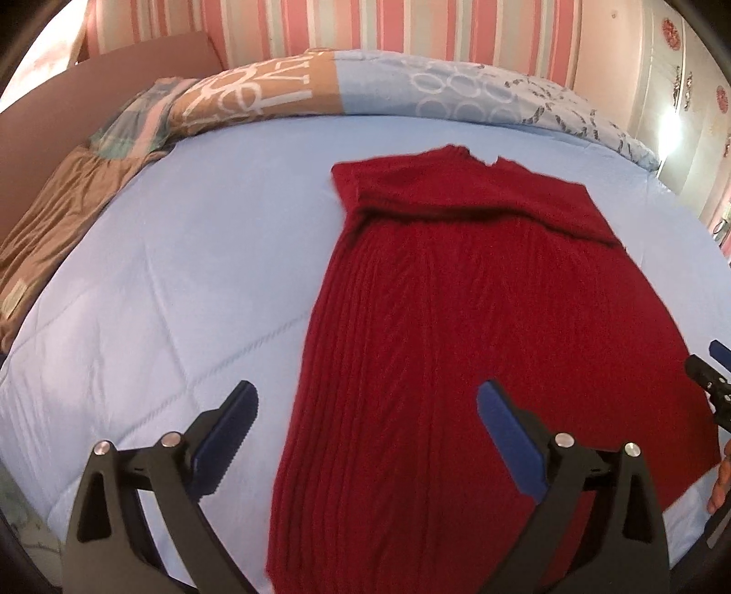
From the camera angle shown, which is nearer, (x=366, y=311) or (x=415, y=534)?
(x=415, y=534)

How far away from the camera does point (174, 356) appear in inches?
7.73

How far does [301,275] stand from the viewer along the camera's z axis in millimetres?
257

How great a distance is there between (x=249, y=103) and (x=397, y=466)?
874 mm

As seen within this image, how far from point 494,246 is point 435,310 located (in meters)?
0.112

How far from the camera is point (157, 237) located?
1.042 feet

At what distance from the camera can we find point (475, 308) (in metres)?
0.214

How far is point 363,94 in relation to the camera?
0.588 meters

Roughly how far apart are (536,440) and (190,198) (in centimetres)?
51.4

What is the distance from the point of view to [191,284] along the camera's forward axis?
0.252 metres

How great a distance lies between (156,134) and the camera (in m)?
0.622

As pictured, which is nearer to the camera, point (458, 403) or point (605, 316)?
point (458, 403)

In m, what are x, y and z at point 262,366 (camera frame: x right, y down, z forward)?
(-0.077, 0.049, 0.196)

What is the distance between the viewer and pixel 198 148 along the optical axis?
576 mm

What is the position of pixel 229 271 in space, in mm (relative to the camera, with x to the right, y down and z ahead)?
(-139, -30, 263)

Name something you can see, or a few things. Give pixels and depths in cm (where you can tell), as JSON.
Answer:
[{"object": "brown cloth", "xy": [50, 229]}, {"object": "patterned duvet", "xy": [366, 87], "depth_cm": 57.9}, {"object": "pale blue bed", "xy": [183, 256], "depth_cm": 28.3}, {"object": "sweater", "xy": [480, 329], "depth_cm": 20.1}]

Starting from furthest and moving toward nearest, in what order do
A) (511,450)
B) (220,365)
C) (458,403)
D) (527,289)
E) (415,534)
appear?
(527,289), (220,365), (458,403), (415,534), (511,450)

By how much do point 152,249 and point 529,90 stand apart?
3.569ft
